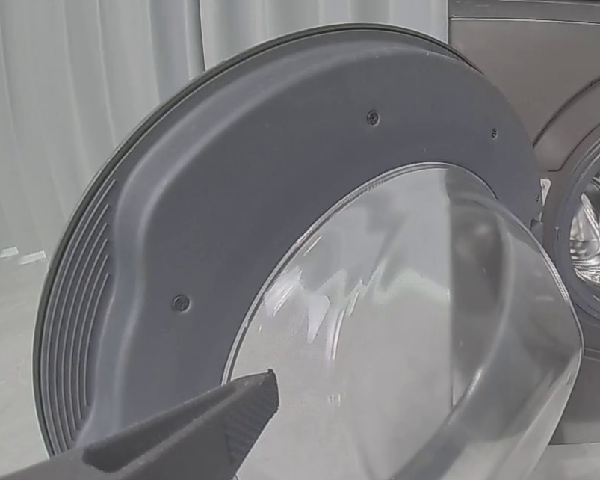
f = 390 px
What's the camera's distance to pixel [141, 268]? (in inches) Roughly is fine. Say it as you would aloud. Six inches
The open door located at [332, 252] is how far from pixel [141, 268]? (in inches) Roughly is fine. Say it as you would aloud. Four inches
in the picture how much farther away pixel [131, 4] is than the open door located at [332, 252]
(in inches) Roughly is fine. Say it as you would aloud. Thirty inches
